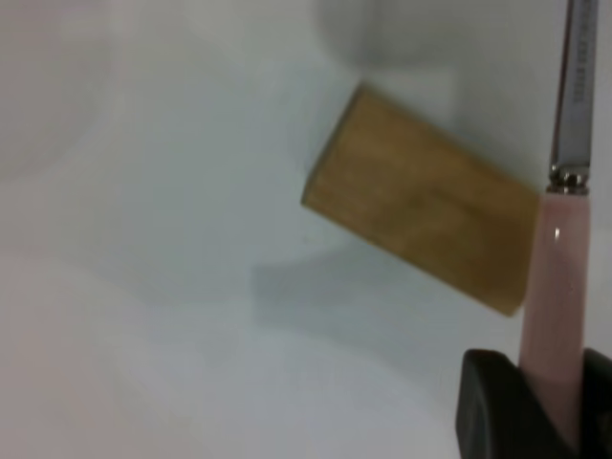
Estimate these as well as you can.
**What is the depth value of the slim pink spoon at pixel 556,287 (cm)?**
11.0 cm

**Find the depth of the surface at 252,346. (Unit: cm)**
19.5 cm

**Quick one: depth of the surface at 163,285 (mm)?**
190 mm

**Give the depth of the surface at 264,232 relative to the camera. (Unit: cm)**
18.3 cm

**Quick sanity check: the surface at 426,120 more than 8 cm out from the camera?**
yep

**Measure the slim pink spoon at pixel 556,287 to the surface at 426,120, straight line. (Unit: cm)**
7.5 cm

